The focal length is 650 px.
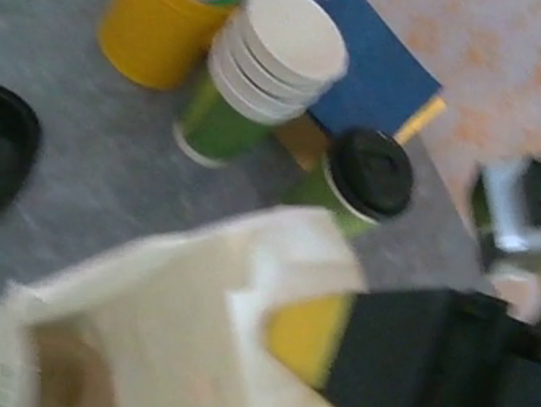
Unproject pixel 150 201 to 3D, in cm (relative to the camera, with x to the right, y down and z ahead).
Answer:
(-10.2, -0.2, 55.2)

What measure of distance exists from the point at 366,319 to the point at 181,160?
0.397 metres

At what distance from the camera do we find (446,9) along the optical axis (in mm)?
819

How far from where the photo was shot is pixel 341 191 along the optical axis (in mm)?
528

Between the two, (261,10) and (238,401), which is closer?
(238,401)

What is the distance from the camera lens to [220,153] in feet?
1.901

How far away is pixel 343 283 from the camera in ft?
0.783

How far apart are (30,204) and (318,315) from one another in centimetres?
33.8

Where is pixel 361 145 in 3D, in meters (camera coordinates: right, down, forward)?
(0.076, -0.048, 0.538)

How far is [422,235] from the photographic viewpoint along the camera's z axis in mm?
724

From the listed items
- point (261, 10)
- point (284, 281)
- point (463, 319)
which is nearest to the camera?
point (463, 319)

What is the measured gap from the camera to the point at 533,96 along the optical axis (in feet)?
2.448

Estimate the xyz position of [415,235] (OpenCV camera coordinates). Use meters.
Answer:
(0.163, 0.036, 0.719)

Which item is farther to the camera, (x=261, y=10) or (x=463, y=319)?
(x=261, y=10)

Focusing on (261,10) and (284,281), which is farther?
(261,10)

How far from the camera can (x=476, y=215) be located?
0.254 metres

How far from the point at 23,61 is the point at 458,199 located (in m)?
0.553

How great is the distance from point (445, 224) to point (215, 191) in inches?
12.01

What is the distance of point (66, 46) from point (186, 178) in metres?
0.155

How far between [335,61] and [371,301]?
1.043ft

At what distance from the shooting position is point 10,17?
55.9cm

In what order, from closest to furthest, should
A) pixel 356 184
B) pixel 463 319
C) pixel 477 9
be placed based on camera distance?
1. pixel 463 319
2. pixel 356 184
3. pixel 477 9

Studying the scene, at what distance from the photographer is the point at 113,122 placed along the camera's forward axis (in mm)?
568
